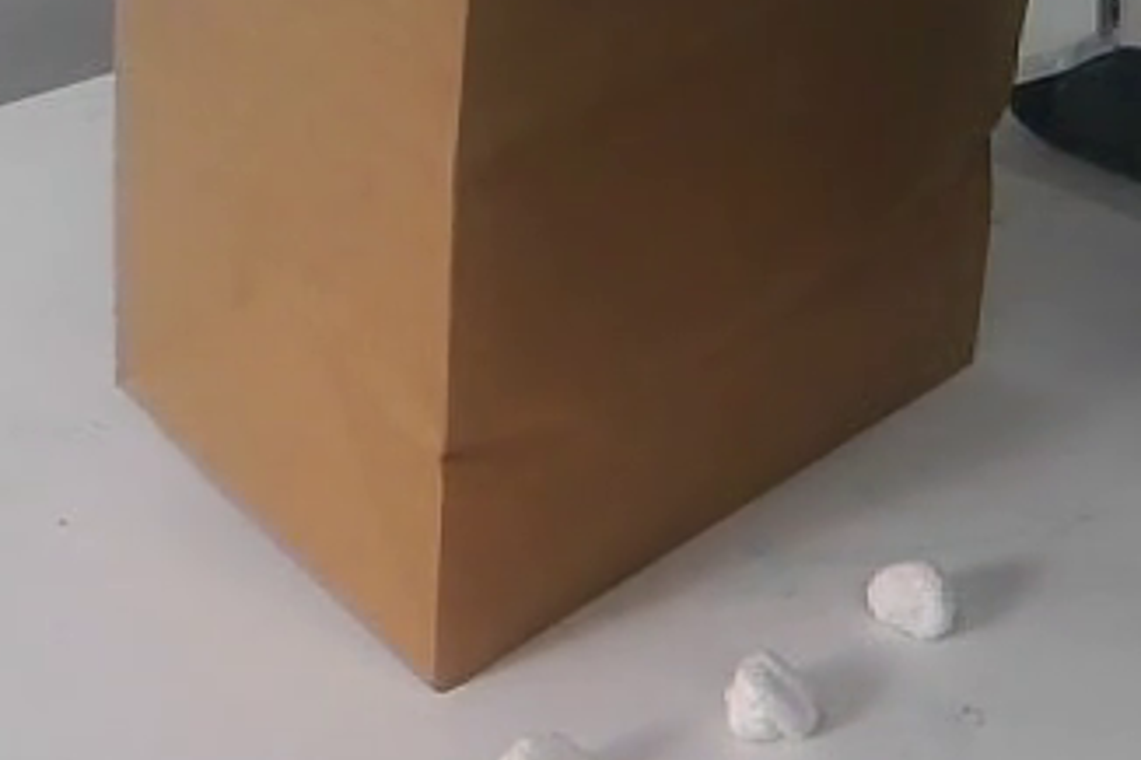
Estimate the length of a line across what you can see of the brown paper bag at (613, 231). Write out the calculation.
Actual span ~ 23.3 cm
Endpoints: (120, 231), (985, 231)
Span in pixels = 985 - 120 = 865 px
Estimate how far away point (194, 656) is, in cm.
42.1
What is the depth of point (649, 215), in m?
0.359
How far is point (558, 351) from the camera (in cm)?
36.0
